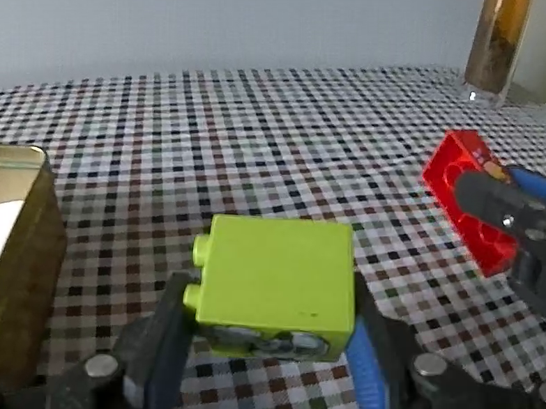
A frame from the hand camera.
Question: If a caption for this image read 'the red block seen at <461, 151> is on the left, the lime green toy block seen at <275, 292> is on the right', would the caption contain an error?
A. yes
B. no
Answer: A

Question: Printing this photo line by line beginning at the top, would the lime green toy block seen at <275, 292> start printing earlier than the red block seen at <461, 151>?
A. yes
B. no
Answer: B

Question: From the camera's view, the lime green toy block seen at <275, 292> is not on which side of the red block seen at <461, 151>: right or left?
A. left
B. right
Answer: B

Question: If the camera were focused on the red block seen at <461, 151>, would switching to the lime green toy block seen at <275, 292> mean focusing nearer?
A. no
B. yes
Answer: B

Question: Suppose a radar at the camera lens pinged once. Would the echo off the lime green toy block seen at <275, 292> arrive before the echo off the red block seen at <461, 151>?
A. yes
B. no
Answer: A

